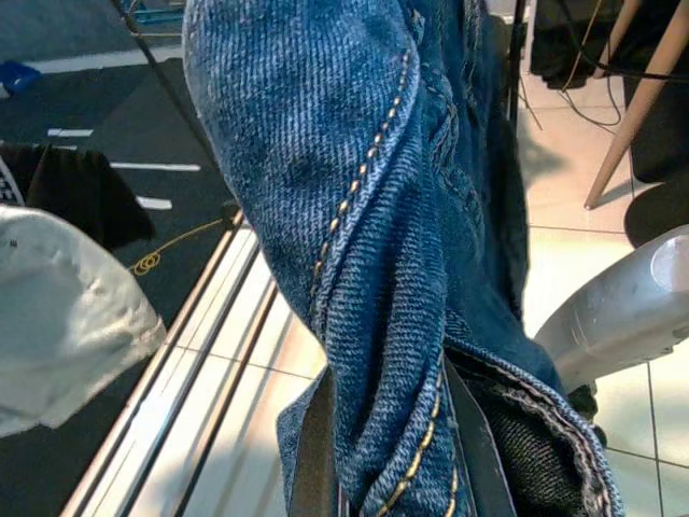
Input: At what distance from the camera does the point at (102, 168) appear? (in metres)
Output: 0.506m
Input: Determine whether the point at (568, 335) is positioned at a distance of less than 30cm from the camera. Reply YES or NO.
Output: NO
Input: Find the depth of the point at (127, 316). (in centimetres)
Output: 46.6cm
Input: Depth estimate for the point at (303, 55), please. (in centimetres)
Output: 7.3cm
